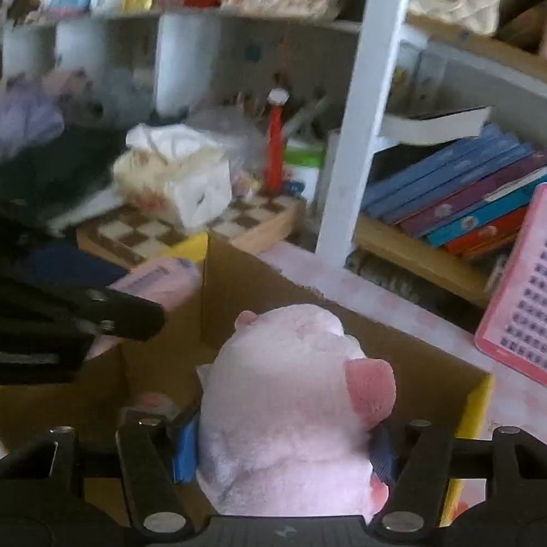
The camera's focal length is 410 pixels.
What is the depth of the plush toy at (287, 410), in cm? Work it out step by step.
Physical size ≈ 5.3 cm
Opposite edges: (202, 406), (388, 415)
Size in pixels = sqrt((388 - 202)^2 + (415 - 406)^2) = 186 px
Distance from the camera = focal length * physical size / size in pixels = 410 * 5.3 / 186 = 11.7 cm
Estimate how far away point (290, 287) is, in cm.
28.5
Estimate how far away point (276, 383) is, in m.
0.110
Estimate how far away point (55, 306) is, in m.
0.104
